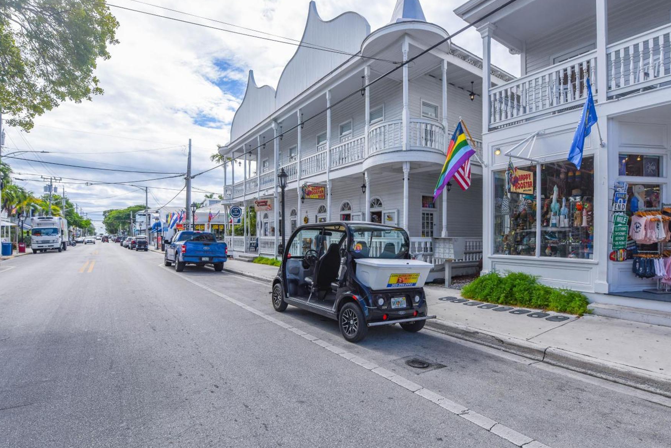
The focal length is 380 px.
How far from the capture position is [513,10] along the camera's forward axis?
9.52 m

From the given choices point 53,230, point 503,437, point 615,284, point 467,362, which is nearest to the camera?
point 503,437

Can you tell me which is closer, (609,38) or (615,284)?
(615,284)

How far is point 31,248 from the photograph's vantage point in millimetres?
40012

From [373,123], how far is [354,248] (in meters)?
11.1

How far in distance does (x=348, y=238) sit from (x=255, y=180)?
725 inches

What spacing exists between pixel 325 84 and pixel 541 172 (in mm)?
9728

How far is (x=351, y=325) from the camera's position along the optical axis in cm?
595

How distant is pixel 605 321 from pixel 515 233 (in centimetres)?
324

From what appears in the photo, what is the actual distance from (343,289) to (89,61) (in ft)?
25.1

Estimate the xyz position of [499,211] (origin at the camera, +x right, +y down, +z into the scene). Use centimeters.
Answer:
(439, -33, 991)

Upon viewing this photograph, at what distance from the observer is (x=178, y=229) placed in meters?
43.3

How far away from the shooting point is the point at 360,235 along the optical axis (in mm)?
6630

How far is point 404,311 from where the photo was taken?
6017 millimetres

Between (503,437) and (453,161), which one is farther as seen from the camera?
(453,161)

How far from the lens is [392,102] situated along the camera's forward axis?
50.7 ft

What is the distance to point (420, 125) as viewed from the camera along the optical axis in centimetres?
1232

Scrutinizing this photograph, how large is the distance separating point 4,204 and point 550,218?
167ft

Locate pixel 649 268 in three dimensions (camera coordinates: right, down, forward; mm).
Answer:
(6244, 881, 7231)

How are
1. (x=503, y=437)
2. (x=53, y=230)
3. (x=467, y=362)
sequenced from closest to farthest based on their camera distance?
1. (x=503, y=437)
2. (x=467, y=362)
3. (x=53, y=230)

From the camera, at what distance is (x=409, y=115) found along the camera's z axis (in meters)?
13.2

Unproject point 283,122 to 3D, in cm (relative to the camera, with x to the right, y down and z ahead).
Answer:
(-282, -558, 2087)

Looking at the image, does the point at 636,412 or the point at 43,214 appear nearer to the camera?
the point at 636,412
